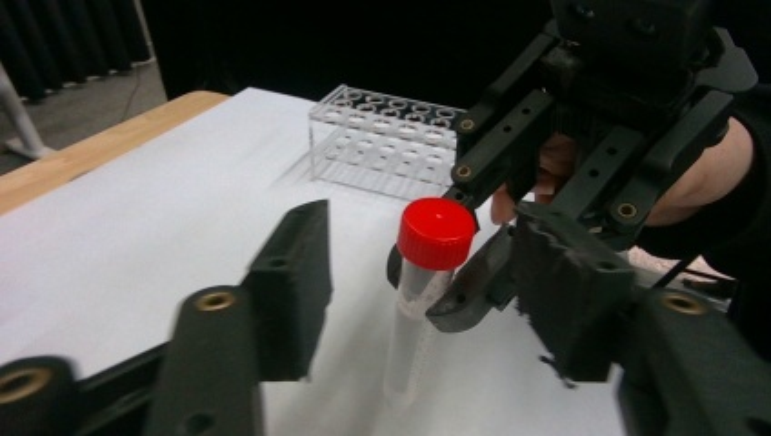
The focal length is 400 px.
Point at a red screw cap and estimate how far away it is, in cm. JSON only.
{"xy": [437, 229], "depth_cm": 11.0}
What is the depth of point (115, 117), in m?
1.792
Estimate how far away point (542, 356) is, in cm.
25.8
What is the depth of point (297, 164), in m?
0.422
